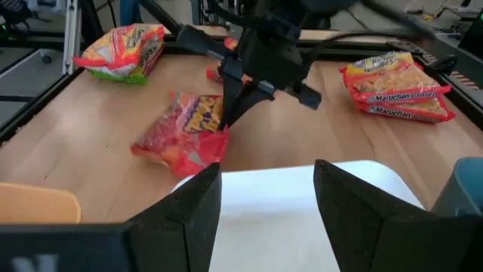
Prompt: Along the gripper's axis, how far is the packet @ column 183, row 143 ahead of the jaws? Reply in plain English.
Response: About 18.4 centimeters, forward only.

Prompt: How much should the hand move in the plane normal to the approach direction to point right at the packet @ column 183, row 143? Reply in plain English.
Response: Go 8.2 centimeters left and 5.9 centimeters down.

